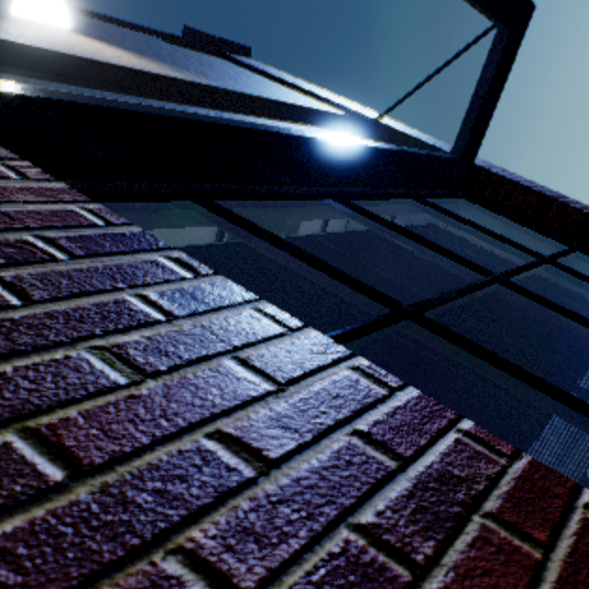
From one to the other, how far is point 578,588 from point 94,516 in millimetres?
556

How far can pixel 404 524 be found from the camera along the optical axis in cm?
69

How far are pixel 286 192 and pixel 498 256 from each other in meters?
2.42

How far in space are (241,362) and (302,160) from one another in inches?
99.1

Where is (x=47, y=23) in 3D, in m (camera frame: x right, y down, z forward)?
(-1.51, -1.67, 4.44)

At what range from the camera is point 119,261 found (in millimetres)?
1172

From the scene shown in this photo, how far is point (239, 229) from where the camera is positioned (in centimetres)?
262

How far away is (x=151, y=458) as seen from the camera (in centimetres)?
69

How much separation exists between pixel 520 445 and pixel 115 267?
5.29 feet

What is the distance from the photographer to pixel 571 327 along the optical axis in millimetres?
2876

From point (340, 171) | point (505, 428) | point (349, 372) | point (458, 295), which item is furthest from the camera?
point (340, 171)

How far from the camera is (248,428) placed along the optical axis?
0.79 meters

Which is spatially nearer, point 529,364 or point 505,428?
point 505,428

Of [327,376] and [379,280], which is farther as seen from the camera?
[379,280]

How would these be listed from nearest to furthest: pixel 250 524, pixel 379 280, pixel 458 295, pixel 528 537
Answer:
pixel 250 524 → pixel 528 537 → pixel 458 295 → pixel 379 280

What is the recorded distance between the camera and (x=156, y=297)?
42.5 inches

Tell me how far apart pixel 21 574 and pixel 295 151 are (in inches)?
114

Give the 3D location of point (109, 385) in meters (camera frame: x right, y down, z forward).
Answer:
(-0.23, 0.12, 0.81)

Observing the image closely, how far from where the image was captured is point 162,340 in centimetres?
95

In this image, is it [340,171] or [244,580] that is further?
[340,171]

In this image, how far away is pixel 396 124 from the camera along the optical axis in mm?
6130

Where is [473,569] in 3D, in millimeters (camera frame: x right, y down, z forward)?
(206, 320, 639)

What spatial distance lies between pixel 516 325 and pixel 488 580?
9.80 feet
